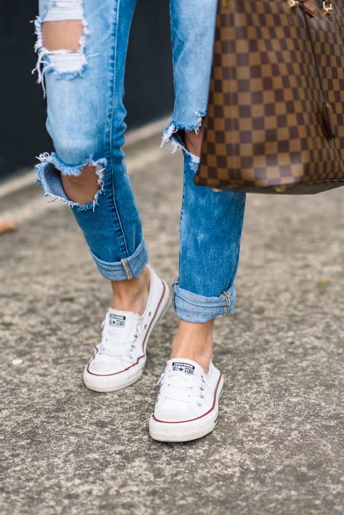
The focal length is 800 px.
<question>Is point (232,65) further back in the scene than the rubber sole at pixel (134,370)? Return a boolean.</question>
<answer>False</answer>
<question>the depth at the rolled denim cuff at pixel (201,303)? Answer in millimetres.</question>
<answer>1240mm</answer>
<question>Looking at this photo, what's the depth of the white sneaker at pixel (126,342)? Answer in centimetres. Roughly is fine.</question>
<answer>136cm</answer>
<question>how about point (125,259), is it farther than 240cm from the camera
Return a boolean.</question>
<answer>False</answer>
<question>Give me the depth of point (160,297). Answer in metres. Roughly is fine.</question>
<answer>1.46m</answer>
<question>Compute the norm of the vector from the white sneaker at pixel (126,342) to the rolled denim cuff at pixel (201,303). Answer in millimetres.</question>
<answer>188mm</answer>
